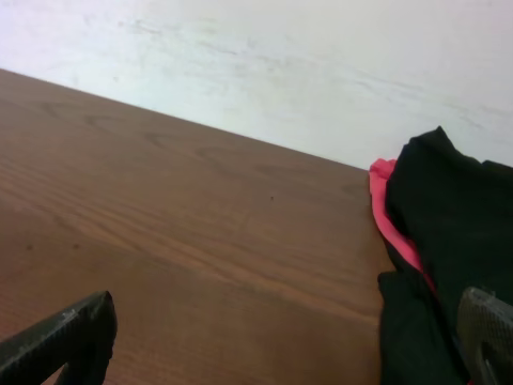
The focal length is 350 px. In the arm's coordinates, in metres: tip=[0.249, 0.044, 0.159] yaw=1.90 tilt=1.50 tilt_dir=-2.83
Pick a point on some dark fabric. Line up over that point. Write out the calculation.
Dark fabric: at (511, 239)
Where the gripper would land: below the picture
Gap right in the picture: about 0.292 m
Gap up in the picture: about 0.265 m
Picture right, in the arm's axes = (cos(yaw), sin(yaw)) = (cos(1.90), sin(1.90)) = (-0.323, 0.946)
Picture up, in the arm's axes = (-sin(yaw), cos(yaw)) = (-0.946, -0.323)
Move = gap right * picture right + gap up * picture up = 0.292 * (-0.323, 0.946) + 0.265 * (-0.946, -0.323) = (-0.345, 0.191) m
Goal = tip + move = (0.249, 0.044) + (-0.345, 0.191) = (-0.096, 0.235) m
Length of the move = sqrt((-0.345)^2 + 0.191^2) = 0.394 m
Lined up before the move (within 0.02 m)? 0.394 >= 0.02, so no
